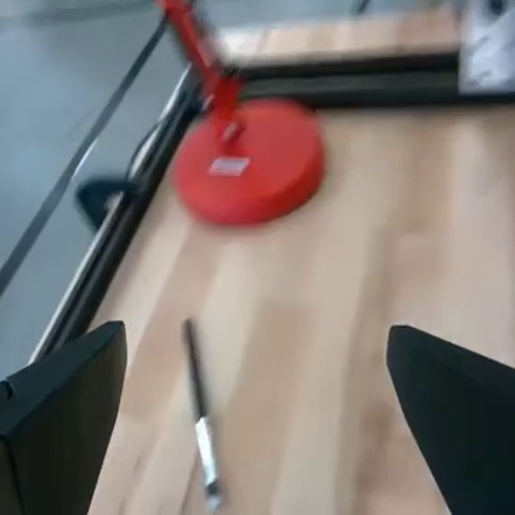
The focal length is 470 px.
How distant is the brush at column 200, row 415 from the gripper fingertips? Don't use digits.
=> Two hundred twenty-eight millimetres
